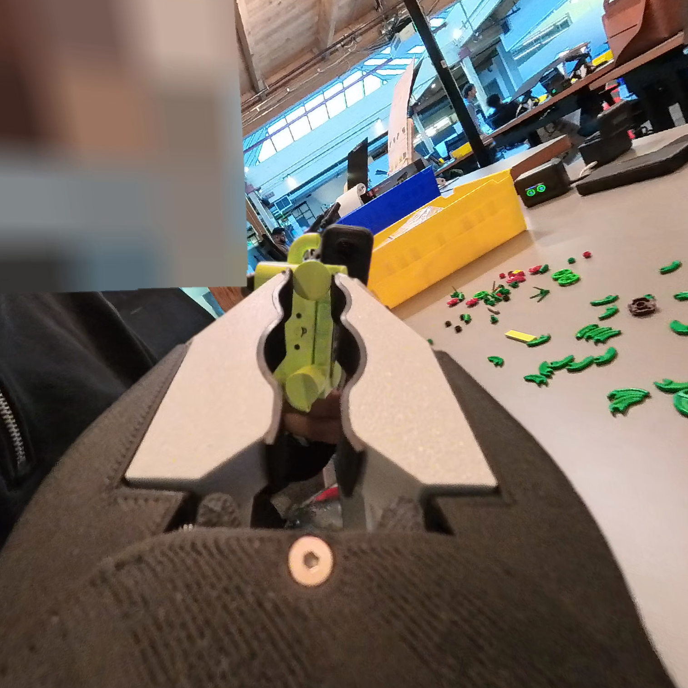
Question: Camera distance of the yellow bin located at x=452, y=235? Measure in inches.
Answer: 23.3 in

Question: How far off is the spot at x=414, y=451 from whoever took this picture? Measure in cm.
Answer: 7.2 cm

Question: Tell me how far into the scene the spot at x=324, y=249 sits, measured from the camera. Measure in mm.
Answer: 319 mm

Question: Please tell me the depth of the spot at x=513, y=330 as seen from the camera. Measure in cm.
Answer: 36.7 cm

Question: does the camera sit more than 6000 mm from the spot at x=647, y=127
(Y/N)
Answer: N

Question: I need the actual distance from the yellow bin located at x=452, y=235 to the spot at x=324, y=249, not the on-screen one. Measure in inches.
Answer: 13.6 in

